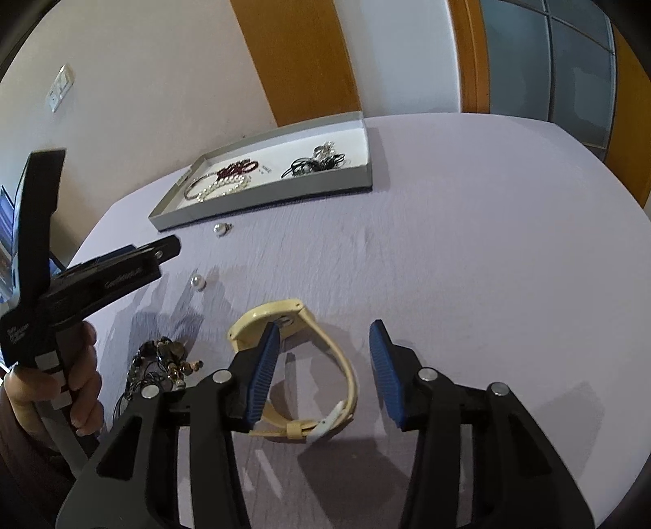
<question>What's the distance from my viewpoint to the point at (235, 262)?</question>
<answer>About 21.5 cm.</answer>
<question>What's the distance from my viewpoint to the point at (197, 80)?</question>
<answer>About 35.5 cm.</answer>
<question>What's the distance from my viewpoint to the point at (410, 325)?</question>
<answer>About 13.9 cm.</answer>
